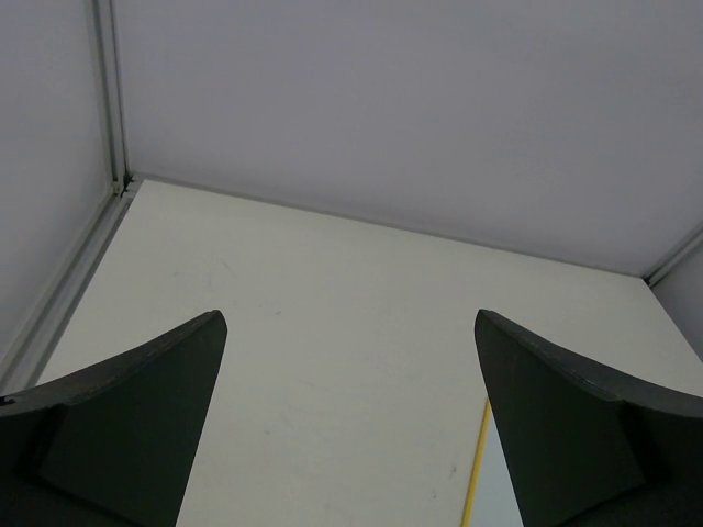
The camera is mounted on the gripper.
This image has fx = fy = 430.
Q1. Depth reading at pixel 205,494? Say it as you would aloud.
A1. forty-four centimetres

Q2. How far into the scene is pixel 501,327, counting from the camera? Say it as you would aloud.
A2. thirteen centimetres

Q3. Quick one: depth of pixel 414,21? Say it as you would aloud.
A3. sixty-three centimetres

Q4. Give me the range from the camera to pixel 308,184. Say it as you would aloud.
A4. eighty-two centimetres

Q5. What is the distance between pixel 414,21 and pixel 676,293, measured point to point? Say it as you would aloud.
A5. eighty-five centimetres

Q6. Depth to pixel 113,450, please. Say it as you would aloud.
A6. eight centimetres

